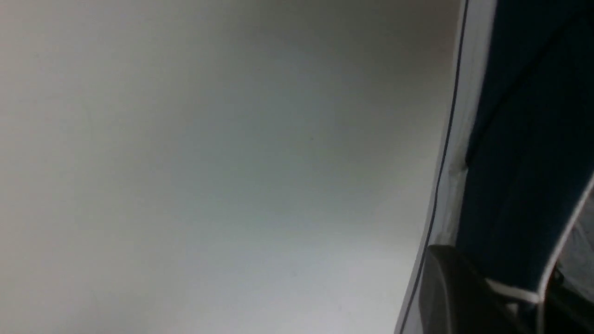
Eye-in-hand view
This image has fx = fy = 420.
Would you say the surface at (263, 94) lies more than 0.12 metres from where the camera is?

yes

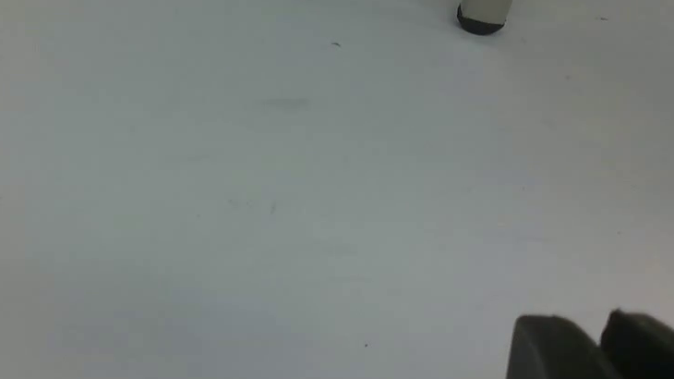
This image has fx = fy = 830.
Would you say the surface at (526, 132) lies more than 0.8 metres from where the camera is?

no

